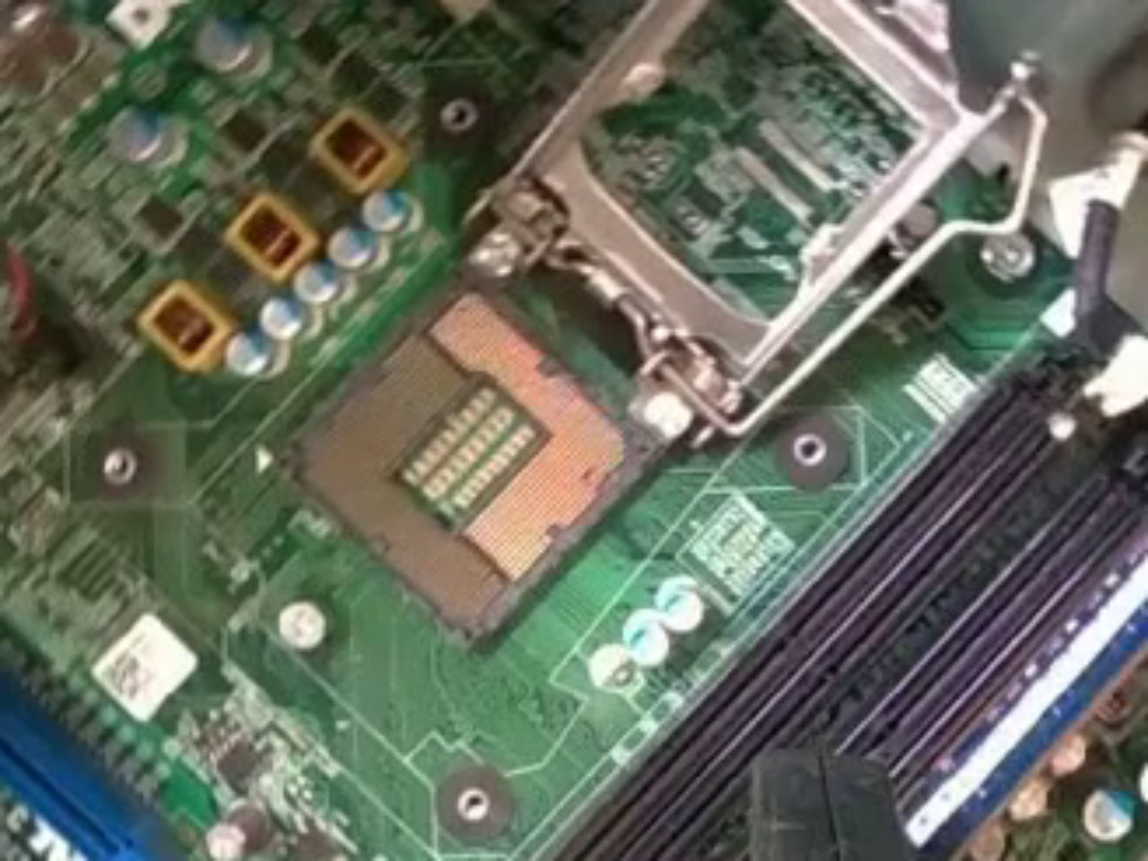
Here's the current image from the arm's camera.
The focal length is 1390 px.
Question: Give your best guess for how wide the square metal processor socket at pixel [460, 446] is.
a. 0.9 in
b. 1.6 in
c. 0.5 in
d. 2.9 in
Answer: b.

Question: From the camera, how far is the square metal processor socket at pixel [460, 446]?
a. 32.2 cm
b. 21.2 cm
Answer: b.

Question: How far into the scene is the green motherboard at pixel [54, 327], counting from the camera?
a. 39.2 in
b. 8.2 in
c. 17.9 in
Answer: b.

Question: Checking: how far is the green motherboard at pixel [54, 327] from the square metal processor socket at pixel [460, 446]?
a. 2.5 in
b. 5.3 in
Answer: a.

